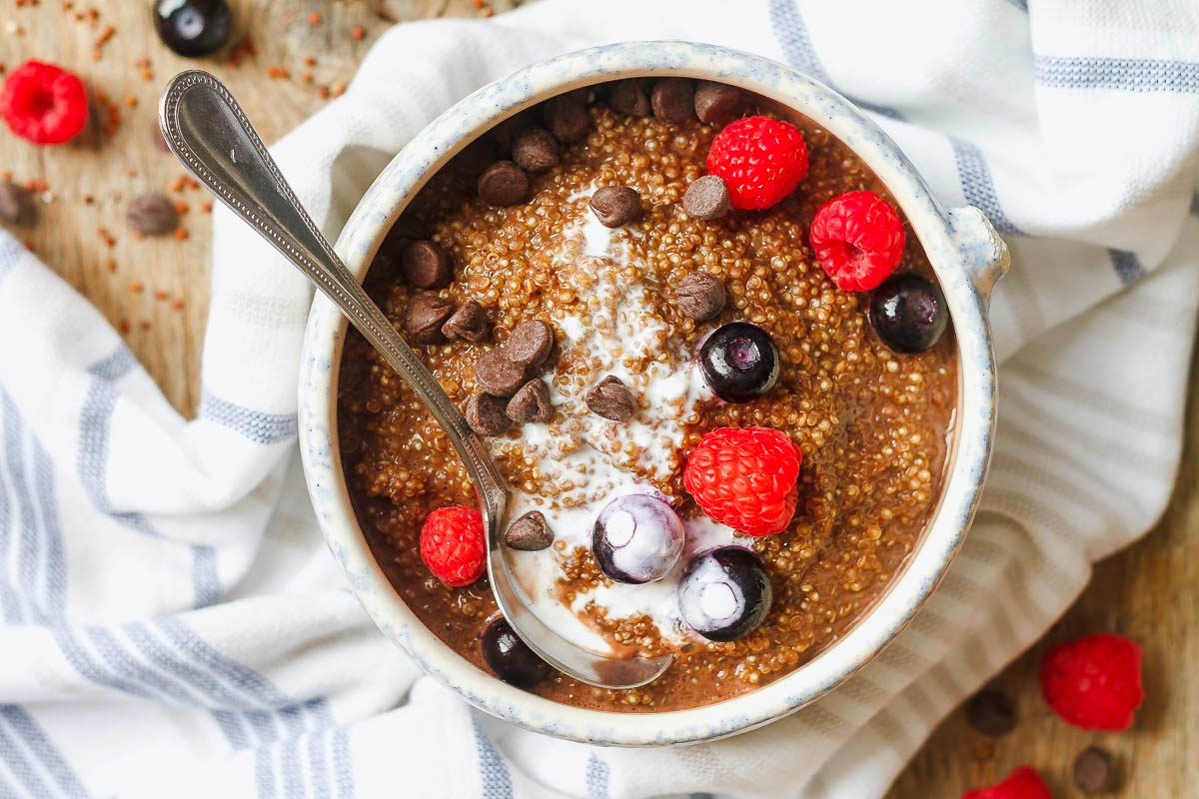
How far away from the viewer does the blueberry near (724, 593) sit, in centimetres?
About 30.2 centimetres.

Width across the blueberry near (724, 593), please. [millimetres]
About 16 millimetres.

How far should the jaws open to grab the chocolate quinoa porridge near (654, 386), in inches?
About 4.3 inches.

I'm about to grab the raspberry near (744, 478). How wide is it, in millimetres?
About 20 millimetres.

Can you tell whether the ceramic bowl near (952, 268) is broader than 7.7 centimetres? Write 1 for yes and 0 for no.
1

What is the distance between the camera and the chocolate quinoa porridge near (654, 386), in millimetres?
About 304 millimetres.

